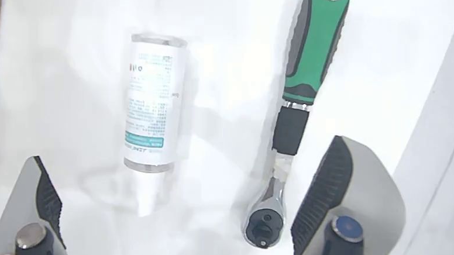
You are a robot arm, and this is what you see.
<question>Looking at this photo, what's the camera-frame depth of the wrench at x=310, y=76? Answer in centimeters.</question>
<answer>It's about 18.8 cm away.</answer>
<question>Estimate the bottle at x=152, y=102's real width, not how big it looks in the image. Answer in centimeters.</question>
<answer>It measures about 3.7 cm.</answer>
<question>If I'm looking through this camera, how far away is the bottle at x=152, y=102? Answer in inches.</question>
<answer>7.6 in.</answer>
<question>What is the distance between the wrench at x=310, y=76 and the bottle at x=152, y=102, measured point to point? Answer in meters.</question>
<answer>About 0.107 m.</answer>
